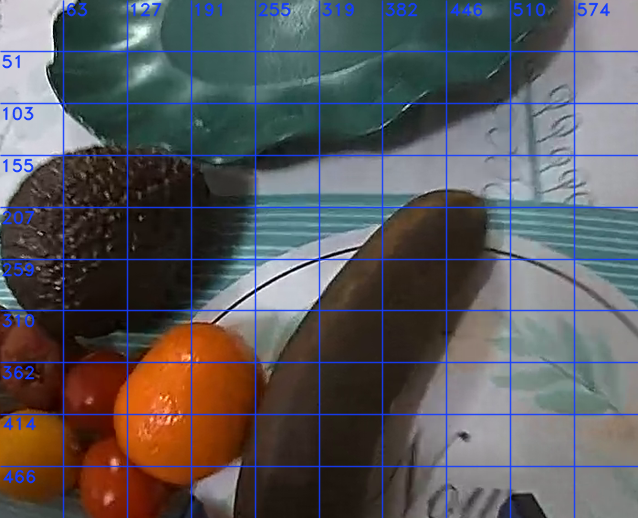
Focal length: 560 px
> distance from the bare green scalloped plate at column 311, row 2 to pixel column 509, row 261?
Approximately 15.1cm
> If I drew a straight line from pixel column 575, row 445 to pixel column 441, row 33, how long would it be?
Approximately 16.1cm
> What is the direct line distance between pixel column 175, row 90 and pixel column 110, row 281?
Approximately 10.6cm
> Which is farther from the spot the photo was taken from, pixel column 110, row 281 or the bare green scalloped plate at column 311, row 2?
The bare green scalloped plate at column 311, row 2
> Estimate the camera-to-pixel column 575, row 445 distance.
Approximately 14.3cm
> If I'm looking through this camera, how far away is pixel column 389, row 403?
Approximately 14.1cm
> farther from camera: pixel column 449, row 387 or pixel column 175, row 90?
Pixel column 175, row 90
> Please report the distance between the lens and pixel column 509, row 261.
Approximately 17.2cm
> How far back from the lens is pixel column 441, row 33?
Approximately 20.8cm
